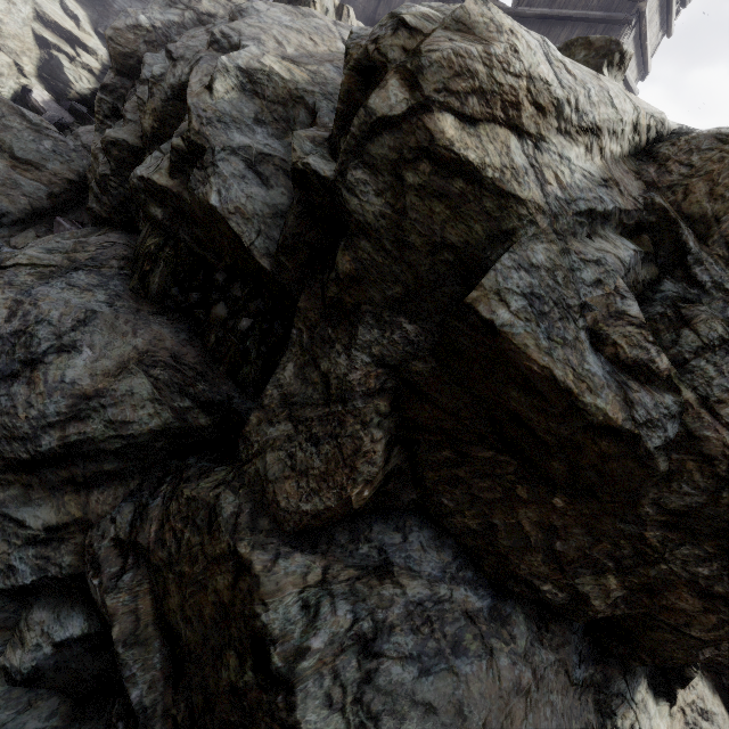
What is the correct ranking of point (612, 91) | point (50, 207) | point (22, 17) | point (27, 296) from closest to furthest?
point (612, 91), point (27, 296), point (50, 207), point (22, 17)

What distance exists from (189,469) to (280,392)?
1.10 metres

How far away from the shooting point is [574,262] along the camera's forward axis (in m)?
2.09

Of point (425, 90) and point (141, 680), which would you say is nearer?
point (425, 90)

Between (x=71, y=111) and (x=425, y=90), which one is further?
(x=71, y=111)

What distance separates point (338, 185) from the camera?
7.70 ft

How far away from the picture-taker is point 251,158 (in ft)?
11.1

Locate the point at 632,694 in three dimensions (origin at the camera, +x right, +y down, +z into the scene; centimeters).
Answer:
(255, 314, 347)

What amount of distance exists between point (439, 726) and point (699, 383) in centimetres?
248

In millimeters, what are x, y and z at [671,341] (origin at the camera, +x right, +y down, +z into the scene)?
(1859, -141, 2207)

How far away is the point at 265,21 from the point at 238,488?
17.6 feet

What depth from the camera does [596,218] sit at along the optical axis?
2.24 metres

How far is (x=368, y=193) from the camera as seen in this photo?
227 centimetres

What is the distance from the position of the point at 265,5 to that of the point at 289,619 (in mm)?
6895

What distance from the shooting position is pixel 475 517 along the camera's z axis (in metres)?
2.85

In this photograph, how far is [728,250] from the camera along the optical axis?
2.38 meters

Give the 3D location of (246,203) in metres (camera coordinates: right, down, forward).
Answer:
(-1.03, -1.40, 3.17)

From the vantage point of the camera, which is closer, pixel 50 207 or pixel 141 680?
pixel 141 680

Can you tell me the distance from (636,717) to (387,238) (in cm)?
485

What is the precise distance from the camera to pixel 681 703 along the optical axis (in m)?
4.07

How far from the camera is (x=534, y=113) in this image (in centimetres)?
216

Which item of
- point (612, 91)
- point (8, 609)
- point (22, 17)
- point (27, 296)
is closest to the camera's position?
point (612, 91)

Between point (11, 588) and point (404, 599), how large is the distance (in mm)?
3020
